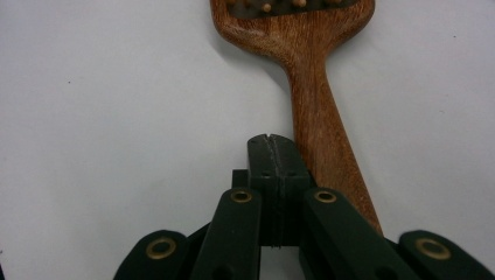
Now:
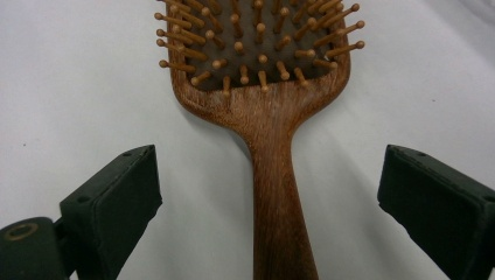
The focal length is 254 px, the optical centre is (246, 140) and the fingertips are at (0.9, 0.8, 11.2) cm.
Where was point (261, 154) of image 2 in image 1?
[299, 68]
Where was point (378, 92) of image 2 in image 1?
[401, 31]
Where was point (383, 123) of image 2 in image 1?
[409, 56]
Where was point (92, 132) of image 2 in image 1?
[133, 70]
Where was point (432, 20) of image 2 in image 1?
out of view
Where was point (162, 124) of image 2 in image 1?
[199, 61]
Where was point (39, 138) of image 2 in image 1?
[82, 76]
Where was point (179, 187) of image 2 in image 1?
[215, 114]
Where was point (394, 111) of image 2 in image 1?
[417, 46]
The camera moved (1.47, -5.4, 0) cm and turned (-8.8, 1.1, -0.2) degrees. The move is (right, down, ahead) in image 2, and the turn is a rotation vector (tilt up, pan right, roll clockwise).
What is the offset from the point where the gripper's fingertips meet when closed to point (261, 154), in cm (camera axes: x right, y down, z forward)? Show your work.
In image 1: (299, 68)
Lens distortion: small
Without the rotation = (299, 68) rotated by (8.8, -1.1, 0.2) degrees = (297, 24)
Disparity in y = 24 - 154 = -130 px
Pixels from centre = 24 - 140 = -116 px
Depth = (focal length * move down - pixels from centre * move ahead) / disparity = (254 * (-5.4) - (-116) * 0) / (-130) = (-1371.6 - 0) / (-130) = -1371.6 / (-130) = 10.6 cm
Right of the camera = (x - centre x) * depth / focal length = (261 - 246) * 10.6 / 254 = 0.6 cm
Down from the camera = (y - centre y) * depth / focal length = (154 - 140) * 10.6 / 254 = 0.6 cm
Offset = (right, down, depth) - fingertips = (0.6, 0.6, 10.6) - (0.9, 0.8, 11.2) = (-0.3, -0.2, -0.6) cm
If I closed now, would that point be between the fingertips? yes
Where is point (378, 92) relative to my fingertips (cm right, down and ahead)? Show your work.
In image 1: (401, 31)
Lens distortion: small
Without the rotation = (401, 31) rotated by (8.8, -1.1, 0.2) degrees = (407, -17)
Disparity in y = -17 - 92 = -109 px
Pixels from centre = -17 - 140 = -157 px
Depth = (focal length * move down - pixels from centre * move ahead) / disparity = (254 * (-5.4) - (-157) * 0) / (-109) = (-1371.6 - 0) / (-109) = -1371.6 / (-109) = 12.6 cm
Right of the camera = (x - centre x) * depth / focal length = (378 - 246) * 12.6 / 254 = 6.5 cm
Down from the camera = (y - centre y) * depth / focal length = (92 - 140) * 12.6 / 254 = -2.4 cm
Offset = (right, down, depth) - fingertips = (6.5, -2.4, 12.6) - (0.9, 0.8, 11.2) = (5.6, -3.2, 1.4) cm
If I closed now, would that point be between the fingertips? no
